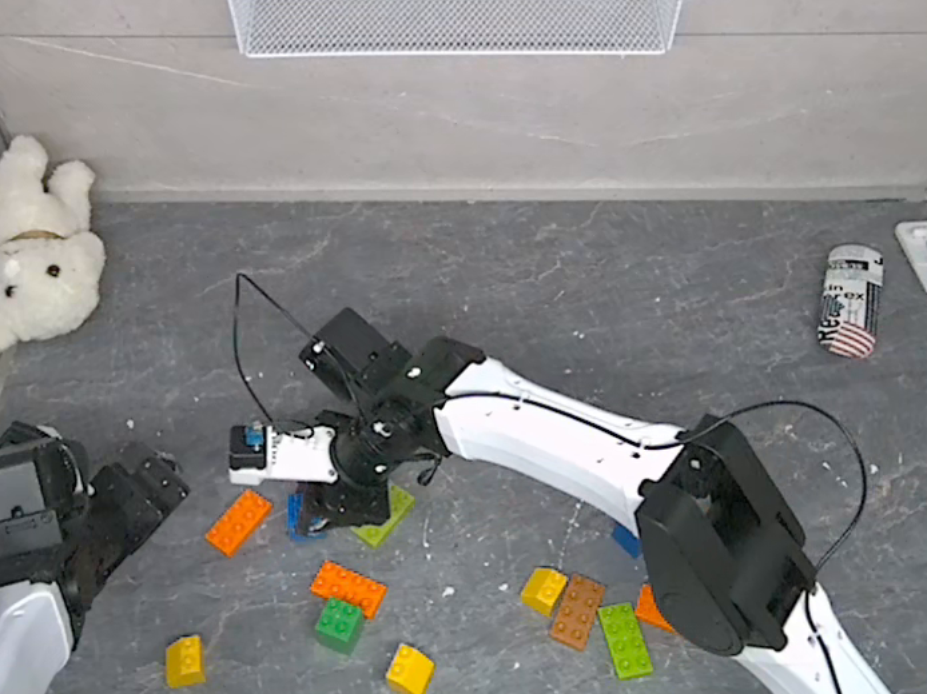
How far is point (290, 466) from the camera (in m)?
0.832
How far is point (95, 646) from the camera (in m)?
0.881
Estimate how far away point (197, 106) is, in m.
1.167
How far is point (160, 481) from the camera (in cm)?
82.2
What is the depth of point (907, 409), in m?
1.043
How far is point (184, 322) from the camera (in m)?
1.113
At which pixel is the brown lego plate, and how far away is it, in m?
(584, 599), 0.894 m
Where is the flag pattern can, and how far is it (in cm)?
(852, 272), 111.2 cm
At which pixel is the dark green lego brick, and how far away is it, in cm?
(339, 625), 85.0 cm
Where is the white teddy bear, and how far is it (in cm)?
(27, 223), 109.3 cm
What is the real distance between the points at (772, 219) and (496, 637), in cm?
63.5
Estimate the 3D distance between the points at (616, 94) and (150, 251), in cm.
59.0
